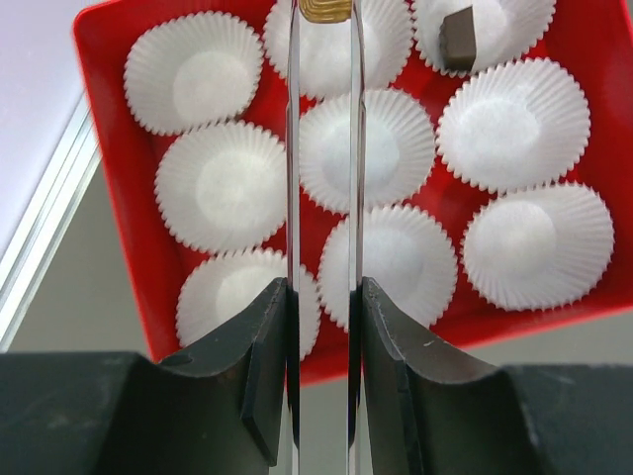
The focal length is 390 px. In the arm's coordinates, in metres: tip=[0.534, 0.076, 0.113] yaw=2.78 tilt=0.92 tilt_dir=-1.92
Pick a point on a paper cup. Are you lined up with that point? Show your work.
Paper cup: pixel (381, 49)
Spot straight below the gripper: (328, 278)
Error right in the picture ≈ 0.030 m
Error up in the picture ≈ 0.121 m
Picture right, in the arm's axes = (cos(yaw), sin(yaw)) = (cos(2.78), sin(2.78)) = (-0.935, 0.354)
Picture up, in the arm's axes = (-sin(yaw), cos(yaw)) = (-0.354, -0.935)
Move = error right * picture right + error up * picture up = 0.030 * (-0.935, 0.354) + 0.121 * (-0.354, -0.935) = (-0.071, -0.103) m
Target = tip + move = (0.534, 0.076) + (-0.071, -0.103) = (0.463, -0.027) m
Distance to move = sqrt((-0.071)^2 + (-0.103)^2) = 0.125 m
Lined up (within 0.02 m)? 0.125 >= 0.02, so no
